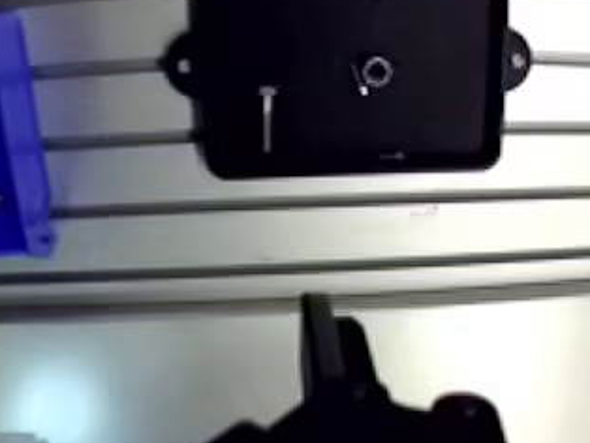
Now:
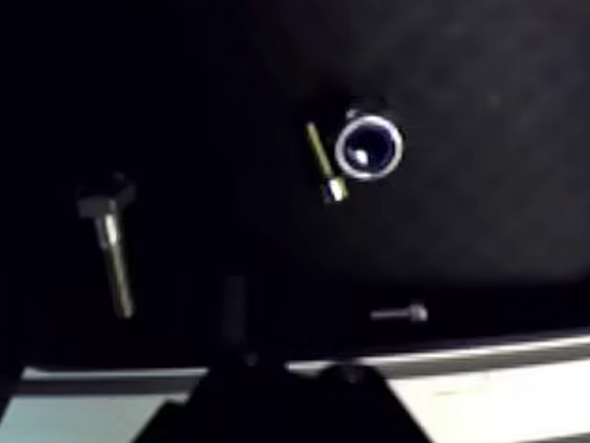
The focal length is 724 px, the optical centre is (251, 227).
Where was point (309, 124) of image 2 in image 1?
[352, 63]
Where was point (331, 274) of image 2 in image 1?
[359, 137]
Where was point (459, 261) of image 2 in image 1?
[417, 133]
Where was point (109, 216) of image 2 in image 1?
[269, 97]
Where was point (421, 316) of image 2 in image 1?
[401, 157]
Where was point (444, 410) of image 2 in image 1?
[414, 225]
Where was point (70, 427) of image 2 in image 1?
[219, 232]
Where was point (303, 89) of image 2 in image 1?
[349, 49]
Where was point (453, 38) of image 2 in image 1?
[410, 30]
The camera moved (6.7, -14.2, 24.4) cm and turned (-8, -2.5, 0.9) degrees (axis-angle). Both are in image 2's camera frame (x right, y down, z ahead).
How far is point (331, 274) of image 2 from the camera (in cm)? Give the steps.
Match in image 1: (359, 137)
Lens distortion: small
Corrected for the turn = (359, 137) rotated by (8, 2.5, -0.9) degrees = (393, 29)
Disparity in y = 29 − 274 = -245 px
Pixels from centre = 29 − 227 = -198 px
Depth = (focal length × move down − pixels from centre × move ahead) ÷ disparity = (724 × (-14.2) − (-198) × 24.4) ÷ (-245) = (-10280.8 − (-4831.2)) ÷ (-245) = -5449.6 ÷ (-245) = 22.2 cm
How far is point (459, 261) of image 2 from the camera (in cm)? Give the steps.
Match in image 1: (417, 133)
Lens distortion: too large to triangulate
Depth ≈ 21.4 cm
